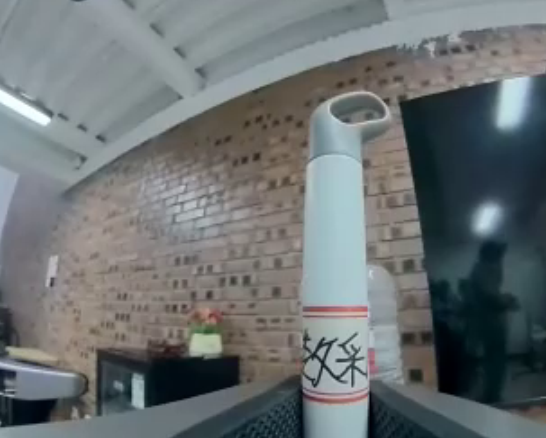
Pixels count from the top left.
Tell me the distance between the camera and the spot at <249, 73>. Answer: 1.7 meters.
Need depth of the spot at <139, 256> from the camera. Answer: 1.7 meters.
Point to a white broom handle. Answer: <336, 316>
